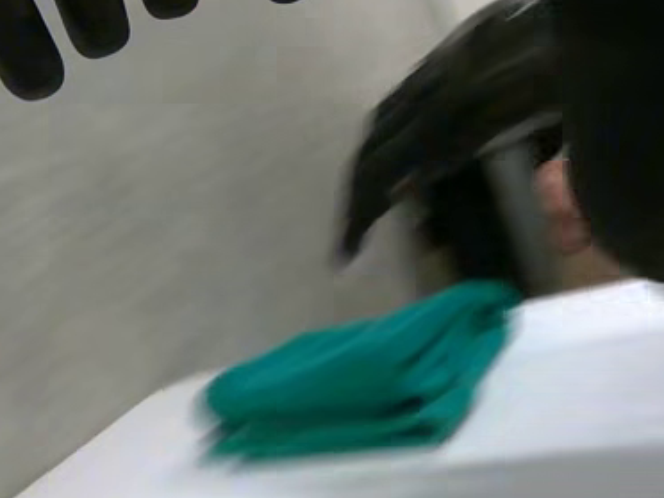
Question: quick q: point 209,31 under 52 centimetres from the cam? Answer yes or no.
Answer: no

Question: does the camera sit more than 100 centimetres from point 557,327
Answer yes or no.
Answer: no

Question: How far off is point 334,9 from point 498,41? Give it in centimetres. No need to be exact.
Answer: about 153 centimetres

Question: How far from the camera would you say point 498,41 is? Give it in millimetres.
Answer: about 273 millimetres

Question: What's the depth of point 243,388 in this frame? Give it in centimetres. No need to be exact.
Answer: about 56 centimetres

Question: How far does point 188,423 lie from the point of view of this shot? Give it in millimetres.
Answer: about 685 millimetres

